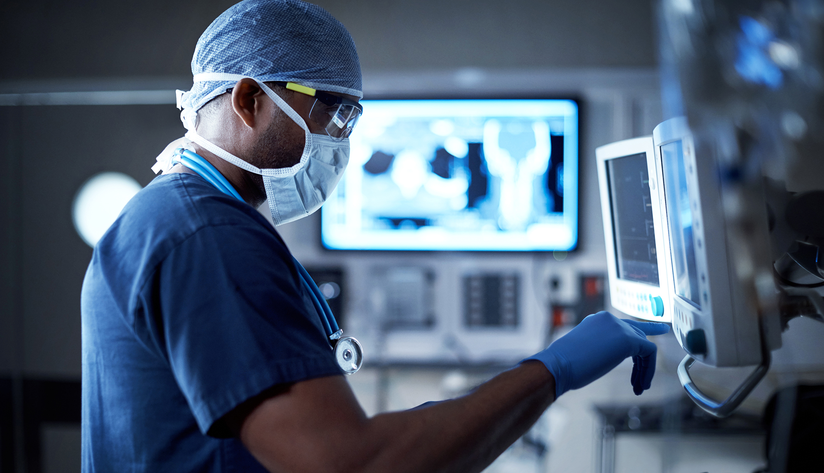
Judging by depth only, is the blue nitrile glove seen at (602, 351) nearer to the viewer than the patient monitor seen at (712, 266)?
no

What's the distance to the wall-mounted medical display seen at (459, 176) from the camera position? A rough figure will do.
about 229 cm

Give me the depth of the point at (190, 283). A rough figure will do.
about 73 cm

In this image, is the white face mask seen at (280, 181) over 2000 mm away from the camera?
no

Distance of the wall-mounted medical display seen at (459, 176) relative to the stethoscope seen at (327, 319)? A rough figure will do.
about 141 cm

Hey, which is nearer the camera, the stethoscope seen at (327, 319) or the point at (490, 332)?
the stethoscope seen at (327, 319)

